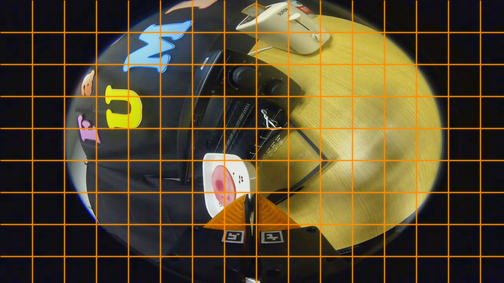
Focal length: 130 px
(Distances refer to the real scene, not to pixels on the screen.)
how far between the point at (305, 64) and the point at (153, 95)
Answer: 66.2 centimetres
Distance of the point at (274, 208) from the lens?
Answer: 10.7 centimetres
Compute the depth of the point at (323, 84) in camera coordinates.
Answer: 19.8 centimetres
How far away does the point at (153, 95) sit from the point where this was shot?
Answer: 42.8 centimetres
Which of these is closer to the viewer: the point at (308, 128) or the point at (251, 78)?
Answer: The point at (251, 78)
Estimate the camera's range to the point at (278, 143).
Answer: 27.3 centimetres
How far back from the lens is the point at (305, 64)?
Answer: 22.8 centimetres
